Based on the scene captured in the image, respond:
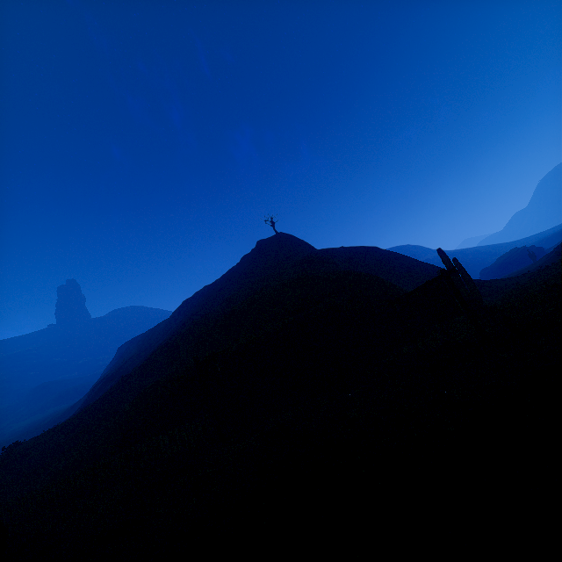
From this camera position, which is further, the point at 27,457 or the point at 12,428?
the point at 12,428

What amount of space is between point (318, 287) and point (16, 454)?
84.8 feet

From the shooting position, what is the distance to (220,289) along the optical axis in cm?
4222

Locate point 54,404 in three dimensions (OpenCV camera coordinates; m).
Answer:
(-64.17, 34.88, 79.44)

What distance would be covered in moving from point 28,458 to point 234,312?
59.3ft

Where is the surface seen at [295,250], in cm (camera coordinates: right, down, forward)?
(209, -438, 4059)

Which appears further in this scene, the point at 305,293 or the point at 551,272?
the point at 551,272

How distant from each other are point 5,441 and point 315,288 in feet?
259

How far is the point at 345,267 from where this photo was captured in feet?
101

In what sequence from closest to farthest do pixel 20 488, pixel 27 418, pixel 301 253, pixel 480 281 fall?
pixel 20 488 → pixel 480 281 → pixel 301 253 → pixel 27 418

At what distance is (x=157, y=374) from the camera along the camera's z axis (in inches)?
995

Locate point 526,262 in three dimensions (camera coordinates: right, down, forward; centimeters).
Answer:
(6059, -444, 6938)

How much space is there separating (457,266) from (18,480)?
3055cm

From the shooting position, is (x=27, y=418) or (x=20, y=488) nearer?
(x=20, y=488)

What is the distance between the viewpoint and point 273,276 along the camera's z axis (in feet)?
95.0

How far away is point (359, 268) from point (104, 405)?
2938 centimetres

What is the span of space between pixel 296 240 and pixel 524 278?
27098 millimetres

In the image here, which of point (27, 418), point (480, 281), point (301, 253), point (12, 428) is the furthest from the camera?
point (27, 418)

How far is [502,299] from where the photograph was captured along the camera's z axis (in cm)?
1648

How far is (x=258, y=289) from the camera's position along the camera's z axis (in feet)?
88.0

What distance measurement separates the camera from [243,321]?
62.0 ft

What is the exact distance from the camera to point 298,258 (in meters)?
33.6

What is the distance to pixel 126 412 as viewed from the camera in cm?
1661
